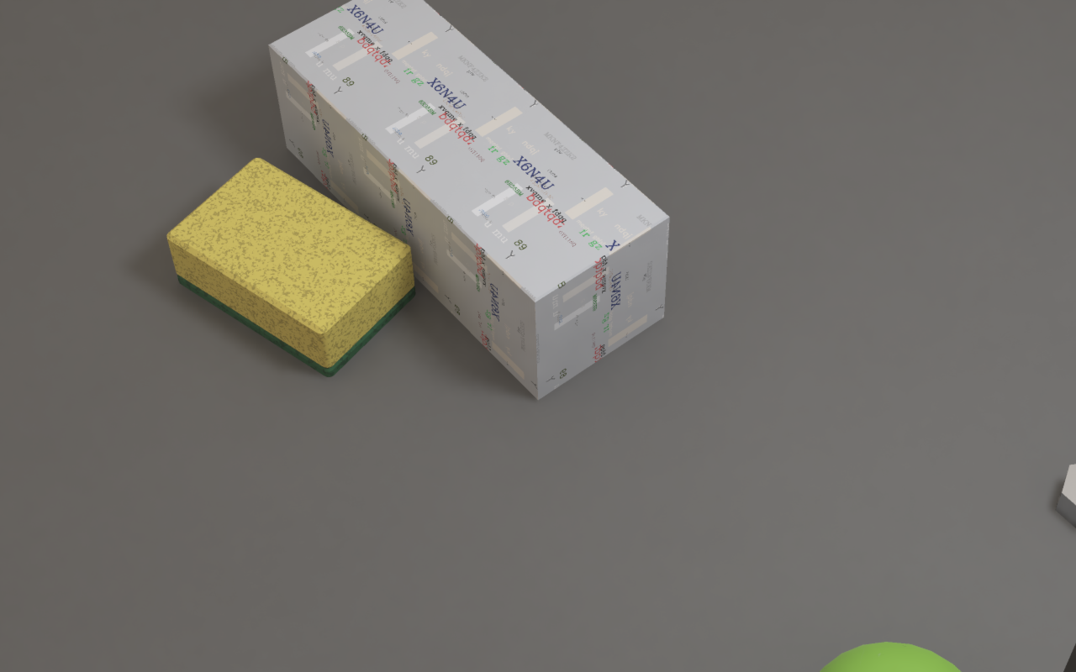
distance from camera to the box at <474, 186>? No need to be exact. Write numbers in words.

eight hundred four millimetres

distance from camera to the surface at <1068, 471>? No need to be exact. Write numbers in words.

seven hundred seventy-seven millimetres

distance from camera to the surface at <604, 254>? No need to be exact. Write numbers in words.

seven hundred eighty millimetres

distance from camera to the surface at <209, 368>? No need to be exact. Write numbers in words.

eight hundred thirty-five millimetres

